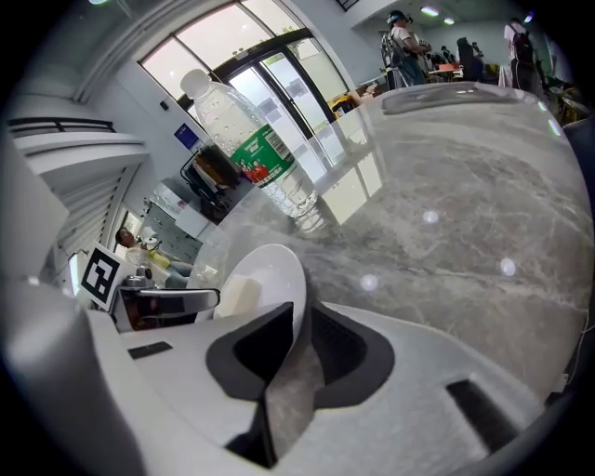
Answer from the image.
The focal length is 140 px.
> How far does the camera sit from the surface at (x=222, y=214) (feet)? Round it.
Roughly 8 feet.
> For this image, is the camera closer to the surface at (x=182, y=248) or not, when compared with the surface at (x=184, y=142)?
No.
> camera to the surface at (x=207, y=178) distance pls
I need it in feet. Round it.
Roughly 7 feet.
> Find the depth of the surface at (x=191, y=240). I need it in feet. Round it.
Roughly 8 feet.
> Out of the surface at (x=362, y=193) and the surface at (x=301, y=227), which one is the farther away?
The surface at (x=301, y=227).
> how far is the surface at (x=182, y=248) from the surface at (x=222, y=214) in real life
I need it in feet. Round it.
Roughly 4 feet.
